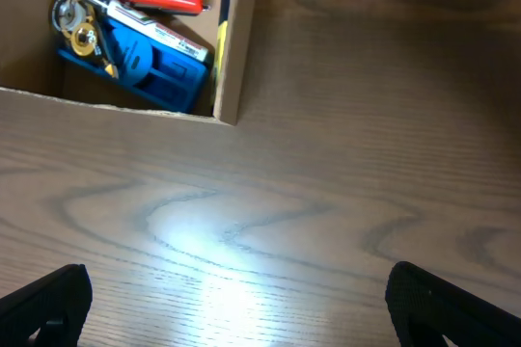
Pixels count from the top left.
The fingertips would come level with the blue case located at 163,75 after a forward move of 22.6 centimeters.
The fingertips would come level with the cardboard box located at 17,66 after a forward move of 20.5 centimeters.
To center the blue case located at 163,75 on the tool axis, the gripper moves 6.9 centimeters left and 3.3 centimeters up.
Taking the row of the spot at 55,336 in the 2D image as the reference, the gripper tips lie above it.
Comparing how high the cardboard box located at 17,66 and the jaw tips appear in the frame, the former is higher.
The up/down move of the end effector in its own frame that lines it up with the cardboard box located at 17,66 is 4.4 centimeters up.
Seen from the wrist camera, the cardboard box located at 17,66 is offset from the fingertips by 18.8 centimeters left.
